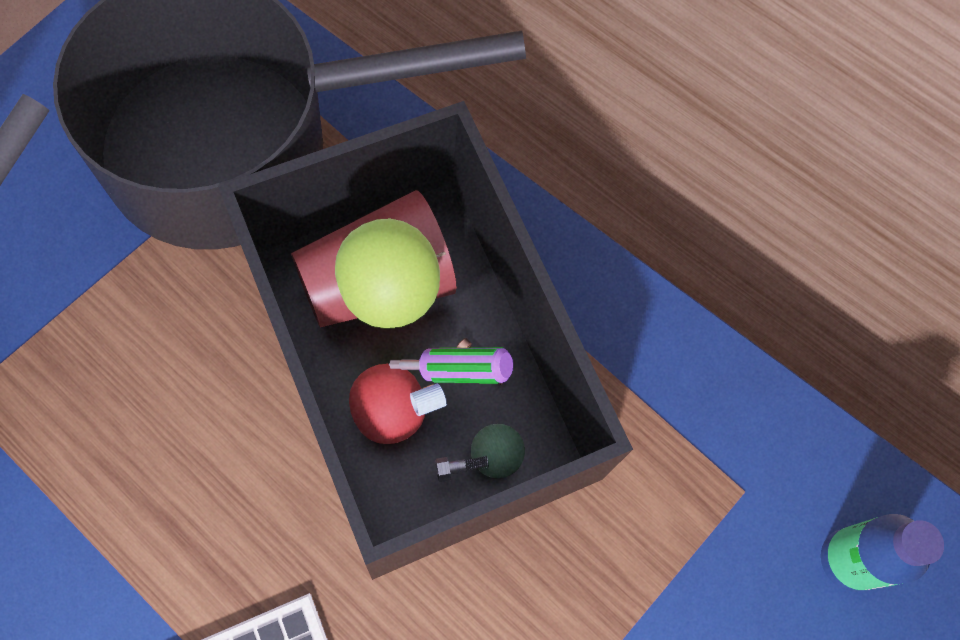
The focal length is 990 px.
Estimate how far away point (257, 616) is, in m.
0.744
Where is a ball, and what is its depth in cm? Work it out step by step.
Position in the image: (499, 450)
Opposite edges: (471, 451), (524, 451)
Apparent span = 524 − 471 = 53 px
Actual span ≈ 4.1 cm
Distance = focal length × actual span / apparent span = 990 × 4.1 / 53 = 76.6 cm
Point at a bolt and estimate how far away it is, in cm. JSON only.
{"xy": [458, 466], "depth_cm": 75.5}
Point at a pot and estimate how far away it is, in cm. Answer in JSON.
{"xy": [211, 101], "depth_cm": 89.3}
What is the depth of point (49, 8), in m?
1.783
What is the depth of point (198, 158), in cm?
87.4
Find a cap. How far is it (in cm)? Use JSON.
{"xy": [428, 399], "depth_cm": 74.3}
